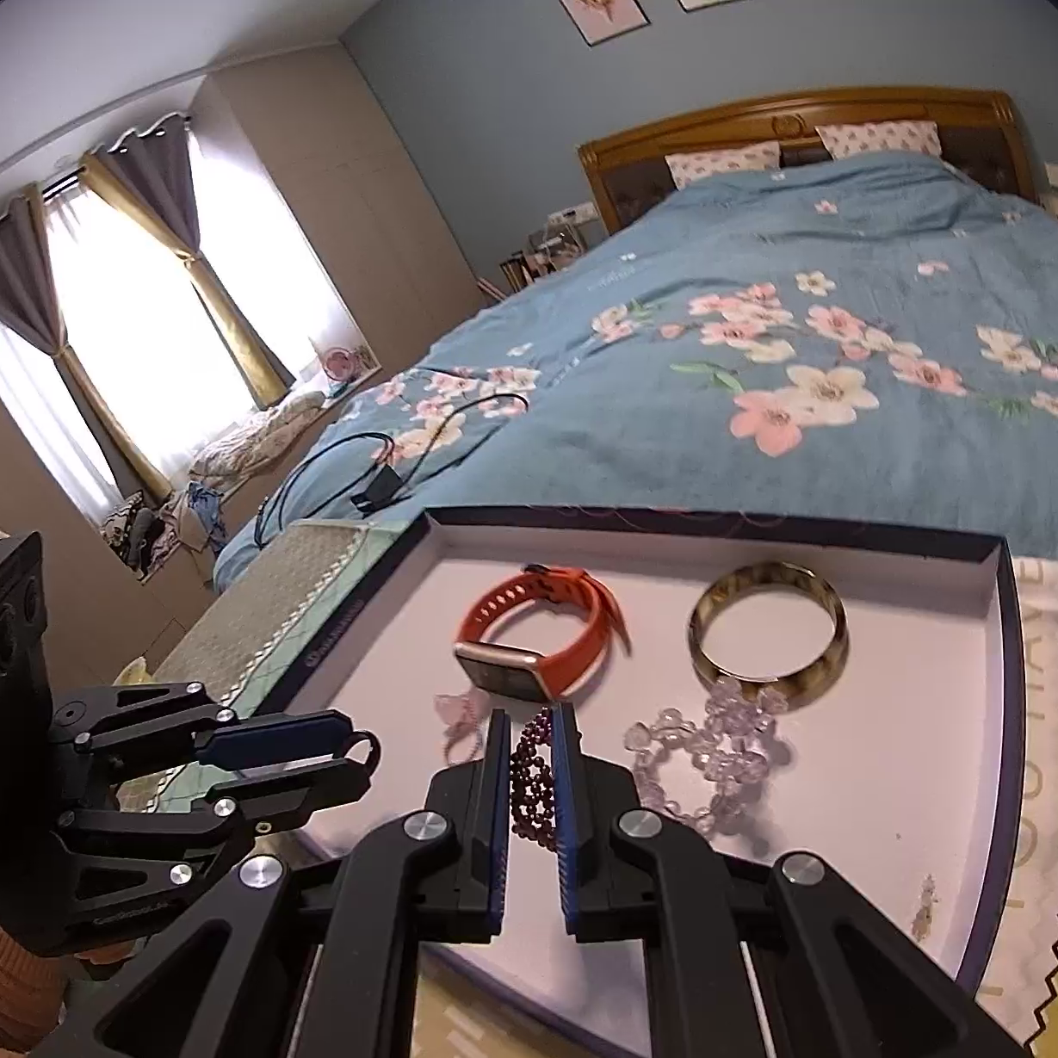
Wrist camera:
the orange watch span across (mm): 68
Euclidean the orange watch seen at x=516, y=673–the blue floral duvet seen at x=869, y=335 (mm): 589
